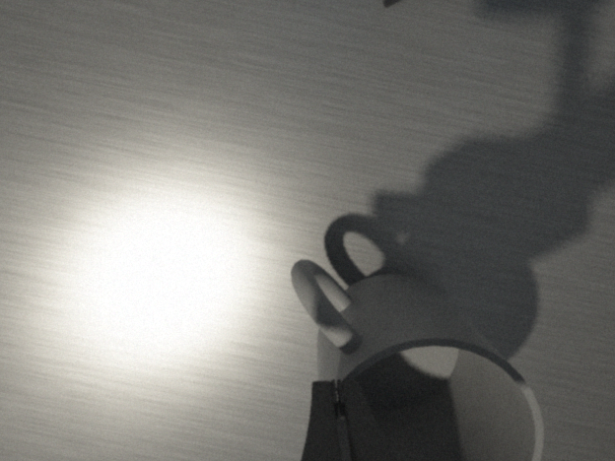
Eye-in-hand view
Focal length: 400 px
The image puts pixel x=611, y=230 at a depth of 21.8cm.
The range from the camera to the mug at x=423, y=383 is 23.0cm.
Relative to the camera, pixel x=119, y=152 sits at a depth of 21.4cm.
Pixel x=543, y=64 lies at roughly 20.4cm from the camera.
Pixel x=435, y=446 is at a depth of 19.7cm.
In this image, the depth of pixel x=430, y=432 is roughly 20.7cm.
